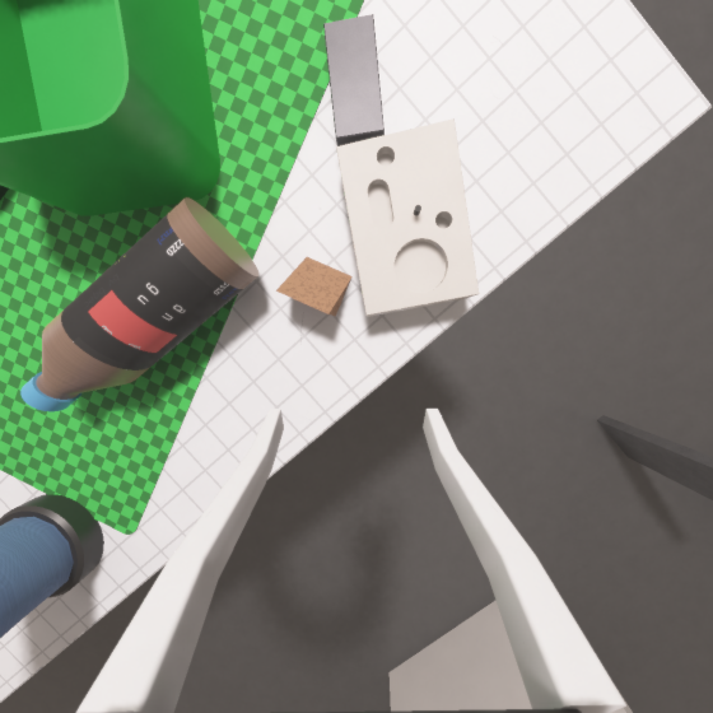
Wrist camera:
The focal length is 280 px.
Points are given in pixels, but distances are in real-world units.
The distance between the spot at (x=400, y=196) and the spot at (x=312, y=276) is 0.084 m.
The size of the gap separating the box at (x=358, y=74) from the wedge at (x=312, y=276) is 0.081 m.
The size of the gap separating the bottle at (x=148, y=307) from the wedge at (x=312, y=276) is 0.020 m.
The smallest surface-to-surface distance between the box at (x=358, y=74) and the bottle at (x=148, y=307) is 0.105 m.
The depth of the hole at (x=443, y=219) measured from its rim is 0.010 m.
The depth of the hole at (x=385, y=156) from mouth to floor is 0.008 m.
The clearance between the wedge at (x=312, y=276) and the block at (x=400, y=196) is 0.006 m.
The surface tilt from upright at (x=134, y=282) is 89 deg.
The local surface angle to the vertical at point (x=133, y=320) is 61 deg.
